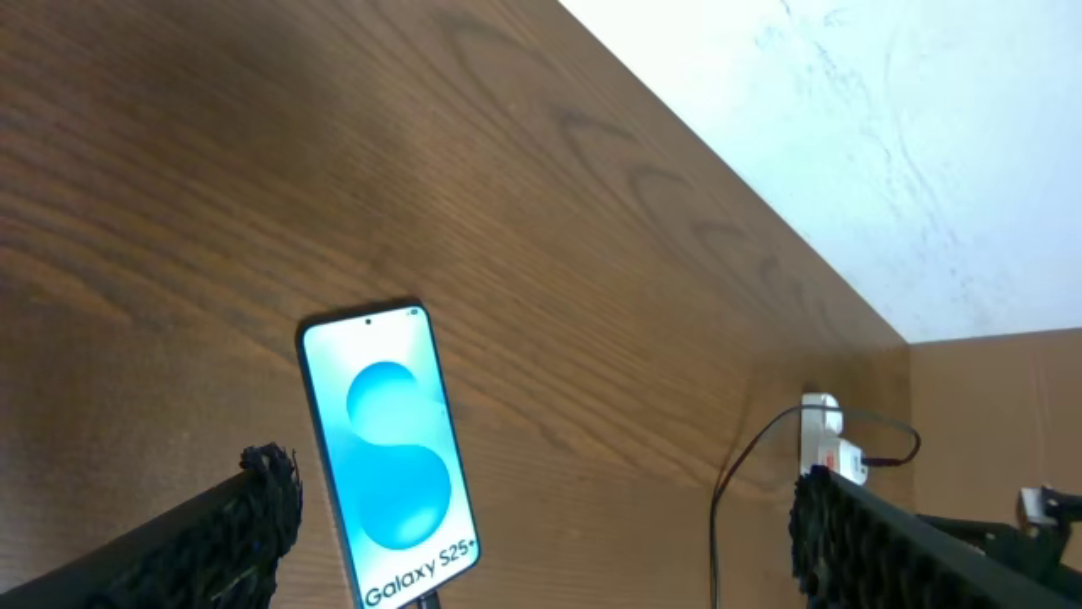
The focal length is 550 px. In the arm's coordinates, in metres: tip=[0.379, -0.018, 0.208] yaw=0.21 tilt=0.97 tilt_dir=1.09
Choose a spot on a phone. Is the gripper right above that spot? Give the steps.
Phone: pixel (366, 345)
Where the gripper would land: (219, 457)
Gap right in the picture ≈ 0.061 m
Gap up in the picture ≈ 0.057 m
Picture right, in the arm's axes = (cos(yaw), sin(yaw)) = (cos(0.21), sin(0.21)) = (0.978, 0.208)
Picture up, in the arm's axes = (-sin(yaw), cos(yaw)) = (-0.208, 0.978)
Move = gap right × picture right + gap up × picture up = 0.061 × (0.978, 0.208) + 0.057 × (-0.208, 0.978) = (0.048, 0.068) m
Goal = tip + move = (0.379, -0.018) + (0.048, 0.068) = (0.427, 0.050) m
Length of the move = √(0.048² + 0.068²) = 0.083 m
Lined up (within 0.02 m)? 0.083 ≥ 0.02, so no
